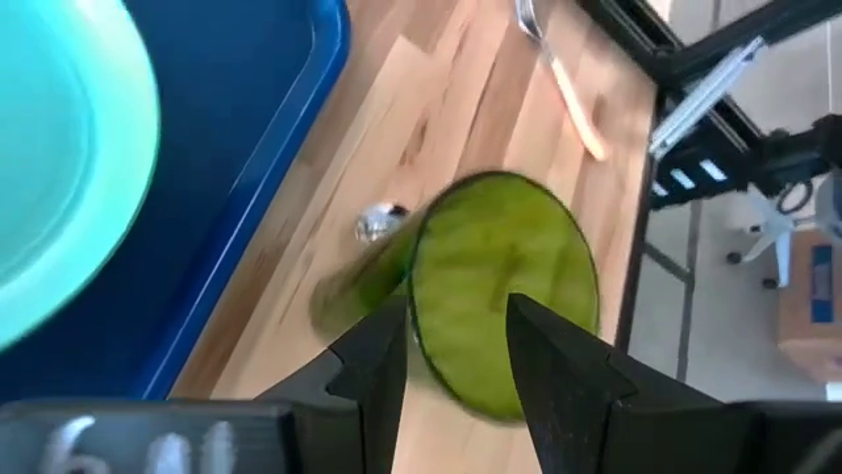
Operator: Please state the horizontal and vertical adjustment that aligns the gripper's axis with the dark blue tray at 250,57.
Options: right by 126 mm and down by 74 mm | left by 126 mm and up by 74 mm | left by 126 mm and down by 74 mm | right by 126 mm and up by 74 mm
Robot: left by 126 mm and up by 74 mm
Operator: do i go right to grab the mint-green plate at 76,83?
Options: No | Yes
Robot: No
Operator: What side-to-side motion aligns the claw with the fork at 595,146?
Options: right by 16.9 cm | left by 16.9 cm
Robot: right by 16.9 cm
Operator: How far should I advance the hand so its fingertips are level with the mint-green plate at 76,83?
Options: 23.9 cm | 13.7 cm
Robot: 13.7 cm
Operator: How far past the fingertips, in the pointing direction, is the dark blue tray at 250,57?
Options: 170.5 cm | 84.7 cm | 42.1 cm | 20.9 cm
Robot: 20.9 cm
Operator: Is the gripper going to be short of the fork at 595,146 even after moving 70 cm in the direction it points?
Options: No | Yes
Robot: No
